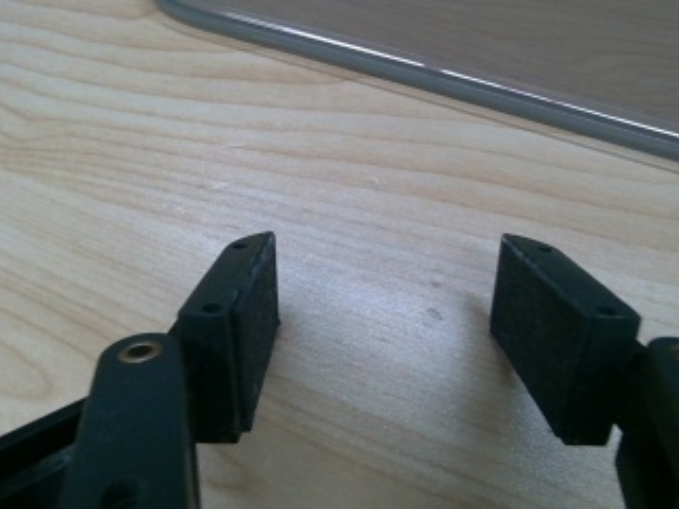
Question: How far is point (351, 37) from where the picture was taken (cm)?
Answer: Somewhere near 16 centimetres.

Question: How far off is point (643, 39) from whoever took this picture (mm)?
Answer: Roughly 155 millimetres.

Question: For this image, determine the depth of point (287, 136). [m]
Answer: I'd say 0.14 metres.

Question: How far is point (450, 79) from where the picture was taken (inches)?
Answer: Maybe 6 inches.

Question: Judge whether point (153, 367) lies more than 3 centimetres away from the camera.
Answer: Yes.

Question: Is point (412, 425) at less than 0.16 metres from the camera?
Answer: Yes.

